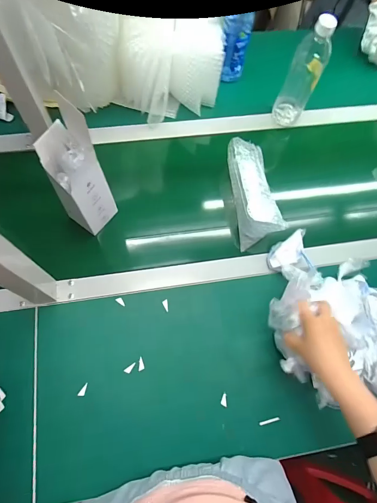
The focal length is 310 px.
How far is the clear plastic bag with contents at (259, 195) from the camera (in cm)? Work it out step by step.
Edge pixels: (236, 136), (252, 246)
Physical size ≈ 22.3 cm
Size in the image = √((252 - 236)² + (246 - 136)²) = 111 px
Distance from the camera = focal length × physical size / size in the image = 310 × 22.3 / 111 = 62.3 cm
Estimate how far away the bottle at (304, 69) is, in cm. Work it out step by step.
Edge pixels: (333, 15), (278, 125)
Physical size ≈ 25.6 cm
Size in the image = √((333 - 278)² + (125 - 15)²) = 123 px
Distance from the camera = focal length × physical size / size in the image = 310 × 25.6 / 123 = 64.5 cm
